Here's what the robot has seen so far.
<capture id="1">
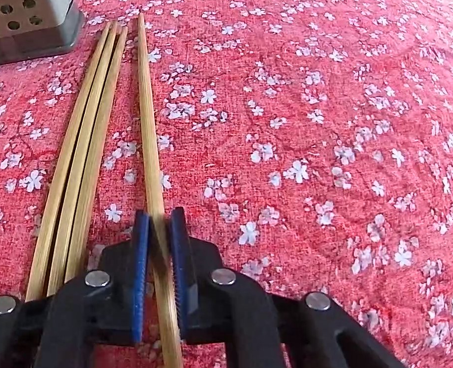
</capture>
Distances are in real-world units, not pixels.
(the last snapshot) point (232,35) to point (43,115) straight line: 13.7 cm.
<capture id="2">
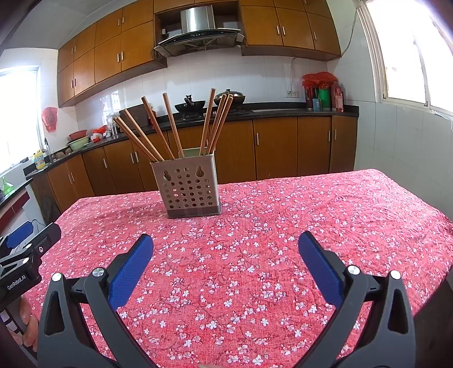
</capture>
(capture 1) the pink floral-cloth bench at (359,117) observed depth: 17.0 cm.
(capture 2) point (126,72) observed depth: 142.0 cm.
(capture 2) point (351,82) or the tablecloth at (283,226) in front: The tablecloth at (283,226).
